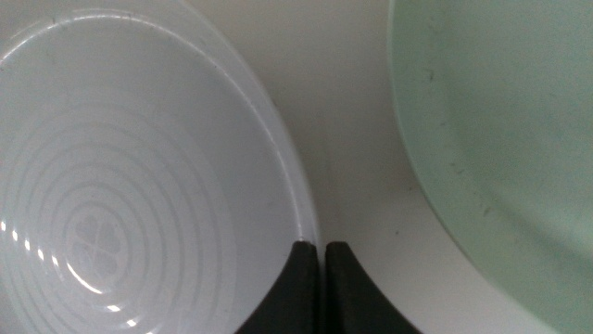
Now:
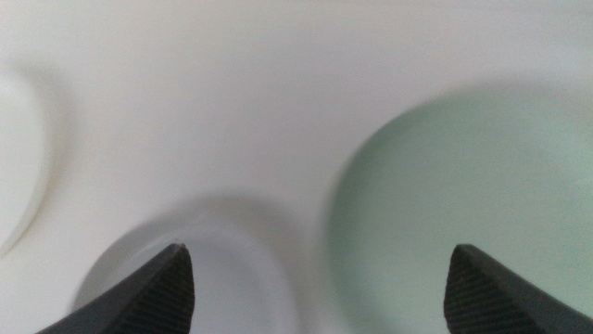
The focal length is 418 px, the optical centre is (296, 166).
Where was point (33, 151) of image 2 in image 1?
out of view
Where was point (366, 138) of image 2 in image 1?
out of view
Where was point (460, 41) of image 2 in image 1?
out of view
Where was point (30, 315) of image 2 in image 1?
out of view
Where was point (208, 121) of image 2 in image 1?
out of view
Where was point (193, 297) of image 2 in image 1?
on the gripper
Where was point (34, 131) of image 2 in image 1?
out of view
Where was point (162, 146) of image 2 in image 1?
out of view
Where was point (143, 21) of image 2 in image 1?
out of view
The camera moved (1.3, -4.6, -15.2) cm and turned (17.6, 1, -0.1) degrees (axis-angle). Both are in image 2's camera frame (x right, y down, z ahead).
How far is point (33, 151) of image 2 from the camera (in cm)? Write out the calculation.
In image 1: out of view, so can't triangulate
Estimated depth ≈ 38.4 cm
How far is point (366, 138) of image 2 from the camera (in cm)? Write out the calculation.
In image 1: out of view, so can't triangulate
Estimated depth ≈ 31.1 cm
